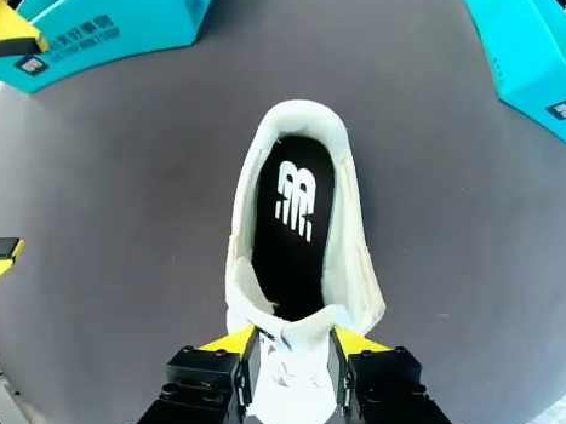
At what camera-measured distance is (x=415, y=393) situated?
0.06m

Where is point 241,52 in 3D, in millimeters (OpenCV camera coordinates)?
(-47, -178, 242)

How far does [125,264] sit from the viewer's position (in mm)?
234

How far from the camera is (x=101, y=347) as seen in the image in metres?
0.23

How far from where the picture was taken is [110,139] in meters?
0.24

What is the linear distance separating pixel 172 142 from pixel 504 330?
1.596ft

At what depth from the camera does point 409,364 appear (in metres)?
0.07

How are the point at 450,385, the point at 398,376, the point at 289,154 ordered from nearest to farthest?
the point at 398,376 → the point at 289,154 → the point at 450,385

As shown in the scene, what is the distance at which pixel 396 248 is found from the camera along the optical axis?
234mm

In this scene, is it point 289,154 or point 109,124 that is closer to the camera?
point 289,154

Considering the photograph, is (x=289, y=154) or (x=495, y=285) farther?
(x=495, y=285)

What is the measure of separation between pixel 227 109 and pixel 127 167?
123mm

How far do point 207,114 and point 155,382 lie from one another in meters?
0.31

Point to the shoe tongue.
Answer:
[293, 325]

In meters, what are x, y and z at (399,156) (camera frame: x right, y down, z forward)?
(0.117, -0.058, 0.237)

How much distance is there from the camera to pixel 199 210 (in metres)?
0.24

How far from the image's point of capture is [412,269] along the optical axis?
0.23 m

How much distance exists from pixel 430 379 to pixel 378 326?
0.406ft
